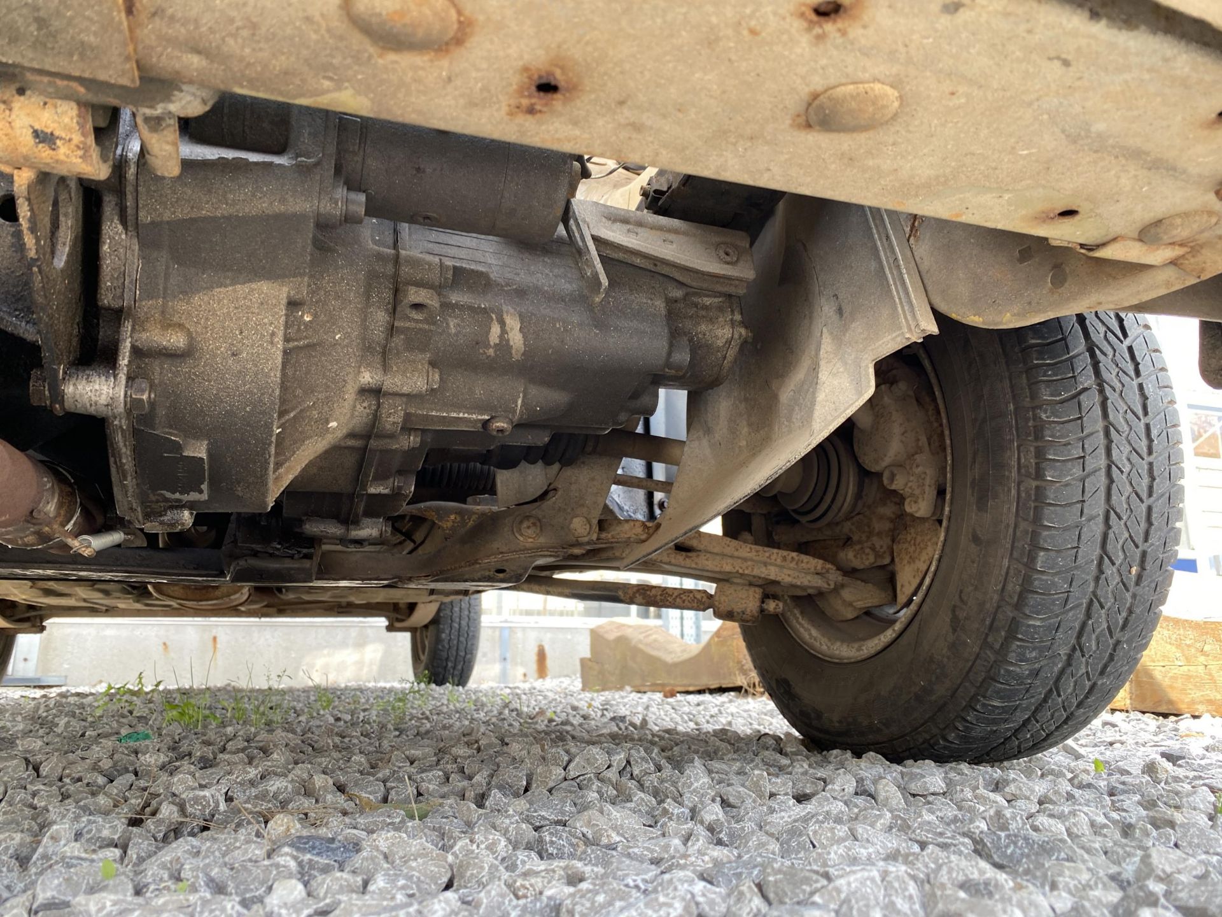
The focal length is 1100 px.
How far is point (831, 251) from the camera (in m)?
1.08
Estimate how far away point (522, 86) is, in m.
0.69
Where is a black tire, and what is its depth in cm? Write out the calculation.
Position in the image: (1018, 551)
Opposite edges: (901, 757), (1143, 321)
Span in pixels = sqrt((1143 - 901)^2 + (757 - 321)^2) = 499 px
Actual span ≈ 54.0 cm
Distance from the camera = focal length * actual span / span in pixels = 1100 * 54.0 / 499 = 119.0 cm
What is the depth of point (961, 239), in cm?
94.7
